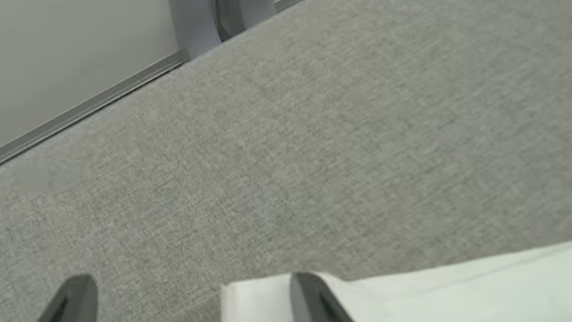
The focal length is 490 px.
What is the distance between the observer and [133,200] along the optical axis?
0.153 meters

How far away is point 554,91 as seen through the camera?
0.581 feet

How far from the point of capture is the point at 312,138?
6.57 inches

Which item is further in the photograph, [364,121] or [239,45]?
[239,45]

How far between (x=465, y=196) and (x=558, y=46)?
0.240 feet

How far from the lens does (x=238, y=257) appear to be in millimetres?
140

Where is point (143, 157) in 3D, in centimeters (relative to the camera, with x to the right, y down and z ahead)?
(-4.9, -0.2, 16.5)

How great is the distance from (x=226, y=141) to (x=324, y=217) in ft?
0.144

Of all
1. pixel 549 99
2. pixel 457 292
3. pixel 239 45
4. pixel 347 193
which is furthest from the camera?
pixel 239 45

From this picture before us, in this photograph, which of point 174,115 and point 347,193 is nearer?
point 347,193

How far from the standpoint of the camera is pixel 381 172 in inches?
6.21

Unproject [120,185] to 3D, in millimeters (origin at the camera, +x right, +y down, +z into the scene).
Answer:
(-55, 8, 157)

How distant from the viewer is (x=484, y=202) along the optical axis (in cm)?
15.1

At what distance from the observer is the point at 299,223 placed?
147 mm

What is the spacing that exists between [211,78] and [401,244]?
9.3 cm

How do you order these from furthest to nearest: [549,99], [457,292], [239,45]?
[239,45] > [549,99] > [457,292]

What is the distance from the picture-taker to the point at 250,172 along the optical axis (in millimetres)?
159

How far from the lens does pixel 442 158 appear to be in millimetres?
161

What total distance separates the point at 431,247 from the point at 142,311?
0.084 metres

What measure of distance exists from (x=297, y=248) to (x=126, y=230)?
0.175ft

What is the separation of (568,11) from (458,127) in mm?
70

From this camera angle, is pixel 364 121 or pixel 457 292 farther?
pixel 364 121

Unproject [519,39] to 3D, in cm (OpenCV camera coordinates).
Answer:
(8.0, -4.1, 19.2)
